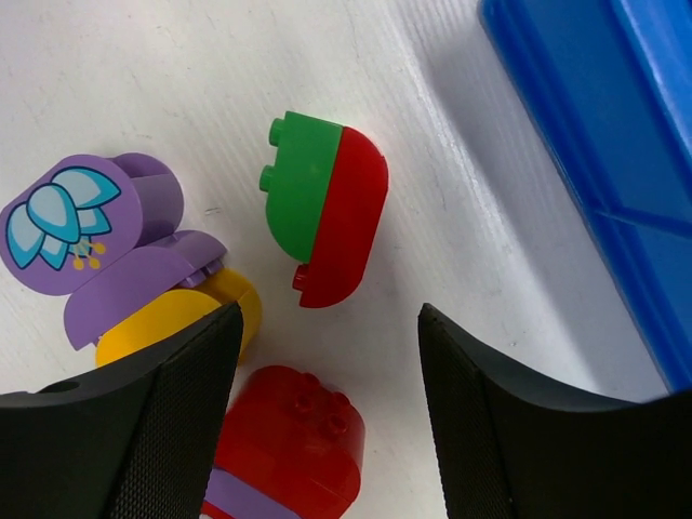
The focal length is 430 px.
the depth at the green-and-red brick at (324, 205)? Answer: 14.0 centimeters.
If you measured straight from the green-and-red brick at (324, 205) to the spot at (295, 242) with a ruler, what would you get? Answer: 1.6 centimeters.
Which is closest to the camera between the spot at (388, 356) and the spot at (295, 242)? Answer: The spot at (295, 242).
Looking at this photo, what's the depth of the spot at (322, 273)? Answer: 14.7 centimeters.
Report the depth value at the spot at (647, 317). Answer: 15.9 centimeters.
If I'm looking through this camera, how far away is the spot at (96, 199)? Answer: 14.8 centimeters.
